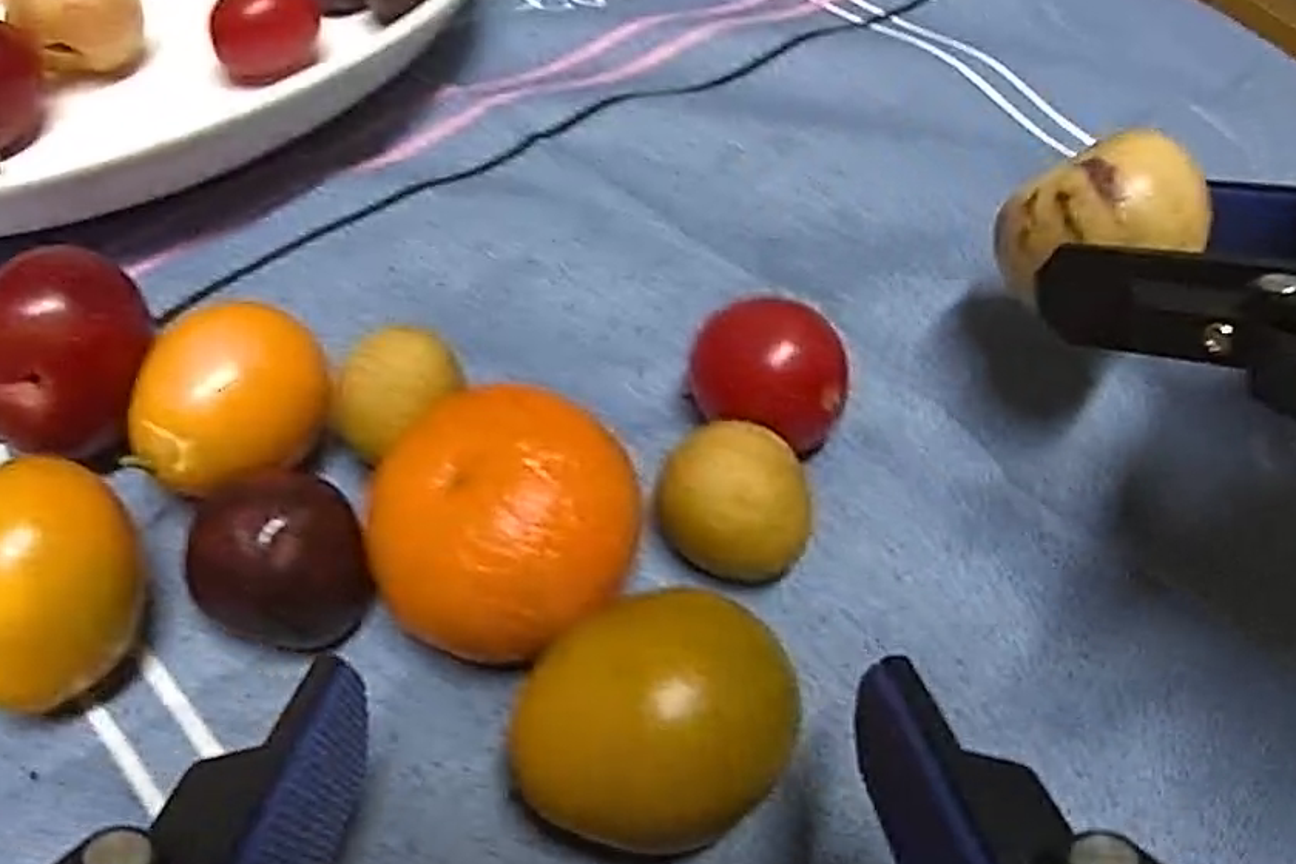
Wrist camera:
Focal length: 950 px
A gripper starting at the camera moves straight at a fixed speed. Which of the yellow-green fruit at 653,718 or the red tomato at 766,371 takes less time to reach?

the yellow-green fruit

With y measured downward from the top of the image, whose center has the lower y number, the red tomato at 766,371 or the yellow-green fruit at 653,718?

the red tomato

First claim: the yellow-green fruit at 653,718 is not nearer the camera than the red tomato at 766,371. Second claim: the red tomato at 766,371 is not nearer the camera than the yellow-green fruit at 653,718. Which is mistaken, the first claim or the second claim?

the first claim

